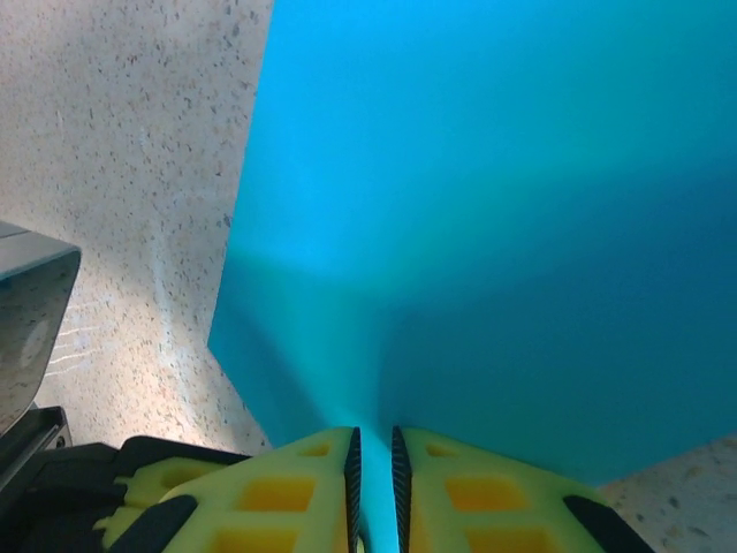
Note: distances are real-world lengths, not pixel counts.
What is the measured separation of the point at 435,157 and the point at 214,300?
11.3 centimetres

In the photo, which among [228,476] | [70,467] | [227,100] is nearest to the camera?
[228,476]

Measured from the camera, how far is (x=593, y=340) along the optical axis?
7.4 cm

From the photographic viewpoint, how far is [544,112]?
0.073 m

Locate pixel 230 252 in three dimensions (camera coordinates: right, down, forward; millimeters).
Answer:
(-47, -10, 153)

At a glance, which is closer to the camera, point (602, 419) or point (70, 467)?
point (602, 419)

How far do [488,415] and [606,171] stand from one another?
0.050m

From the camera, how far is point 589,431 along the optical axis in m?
0.077

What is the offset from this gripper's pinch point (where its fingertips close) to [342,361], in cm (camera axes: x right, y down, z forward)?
(-0.9, -1.4, 2.6)

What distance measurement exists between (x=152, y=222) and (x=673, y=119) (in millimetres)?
193

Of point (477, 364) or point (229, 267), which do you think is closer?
point (477, 364)

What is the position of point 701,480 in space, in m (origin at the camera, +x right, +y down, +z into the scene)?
(0.051, 0.031, 0.069)

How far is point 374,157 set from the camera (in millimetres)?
99

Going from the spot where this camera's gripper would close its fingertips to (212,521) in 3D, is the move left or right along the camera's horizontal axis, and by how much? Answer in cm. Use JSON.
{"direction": "left", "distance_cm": 2.1}

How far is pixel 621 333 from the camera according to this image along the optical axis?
0.233 feet

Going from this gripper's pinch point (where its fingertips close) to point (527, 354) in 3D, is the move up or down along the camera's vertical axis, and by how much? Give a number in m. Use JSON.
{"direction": "up", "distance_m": 0.021}

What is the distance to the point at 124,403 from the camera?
27.3 centimetres

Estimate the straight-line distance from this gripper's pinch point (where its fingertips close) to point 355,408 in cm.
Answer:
2.6

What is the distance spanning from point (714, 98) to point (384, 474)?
10.0 cm

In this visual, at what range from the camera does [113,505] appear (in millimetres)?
108

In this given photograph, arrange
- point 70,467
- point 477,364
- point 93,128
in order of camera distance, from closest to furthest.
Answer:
point 477,364, point 70,467, point 93,128

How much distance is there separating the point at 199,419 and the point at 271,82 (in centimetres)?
14.7

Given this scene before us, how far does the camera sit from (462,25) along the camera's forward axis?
7.9 centimetres

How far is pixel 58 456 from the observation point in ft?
0.383

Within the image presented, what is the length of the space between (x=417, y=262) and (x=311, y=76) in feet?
0.176

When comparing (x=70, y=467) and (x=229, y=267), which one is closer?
(x=70, y=467)

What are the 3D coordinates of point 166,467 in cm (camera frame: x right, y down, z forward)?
(-5.5, 5.0, 12.1)
